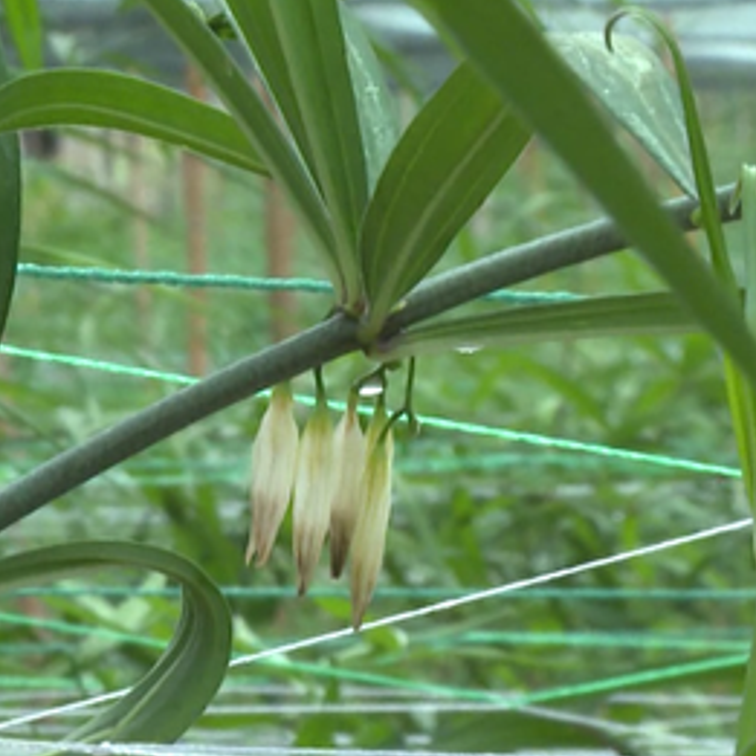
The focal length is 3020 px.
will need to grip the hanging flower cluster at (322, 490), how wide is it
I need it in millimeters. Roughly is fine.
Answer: 15 millimeters
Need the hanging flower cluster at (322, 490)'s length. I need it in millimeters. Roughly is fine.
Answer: 27 millimeters
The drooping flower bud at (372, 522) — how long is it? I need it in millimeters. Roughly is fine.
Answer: 22 millimeters
